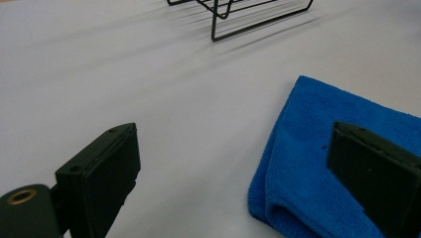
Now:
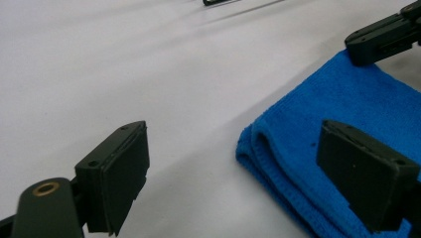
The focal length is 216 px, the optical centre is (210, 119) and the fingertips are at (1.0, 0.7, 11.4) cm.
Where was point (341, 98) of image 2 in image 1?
[336, 108]
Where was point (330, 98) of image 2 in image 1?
[327, 107]
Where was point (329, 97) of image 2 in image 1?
[326, 106]
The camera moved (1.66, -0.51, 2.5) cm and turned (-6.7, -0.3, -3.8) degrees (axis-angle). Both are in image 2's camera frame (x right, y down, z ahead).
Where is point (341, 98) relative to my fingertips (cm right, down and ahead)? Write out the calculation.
In image 1: (336, 108)
Lens distortion: small
Corrected for the turn = (336, 108) rotated by (6.7, 0.3, 3.8) degrees = (340, 91)
Shift in y = 91 - 98 = -7 px, too small to triangulate
Depth: about 16.7 cm
Right of the camera = (x - centre x) * depth / focal length = (341 - 210) * 16.7 / 216 = 10.1 cm
Down from the camera = (y - centre y) * depth / focal length = (98 - 119) * 16.7 / 216 = -1.6 cm
Offset = (right, down, depth) - fingertips = (10.1, -1.6, 16.7) - (1.0, 0.7, 11.4) = (9.1, -2.3, 5.3) cm
Between the fingers? no
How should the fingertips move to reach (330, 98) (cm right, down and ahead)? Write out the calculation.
In image 1: (327, 107)
Lens distortion: small
Corrected for the turn = (327, 107) rotated by (6.7, 0.3, 3.8) degrees = (331, 89)
Shift in y = 89 - 98 = -9 px, too small to triangulate
Depth: about 16.5 cm
Right of the camera = (x - centre x) * depth / focal length = (330 - 210) * 16.5 / 216 = 9.2 cm
Down from the camera = (y - centre y) * depth / focal length = (98 - 119) * 16.5 / 216 = -1.6 cm
Offset = (right, down, depth) - fingertips = (9.2, -1.6, 16.5) - (1.0, 0.7, 11.4) = (8.2, -2.3, 5.1) cm
Between the fingers? no
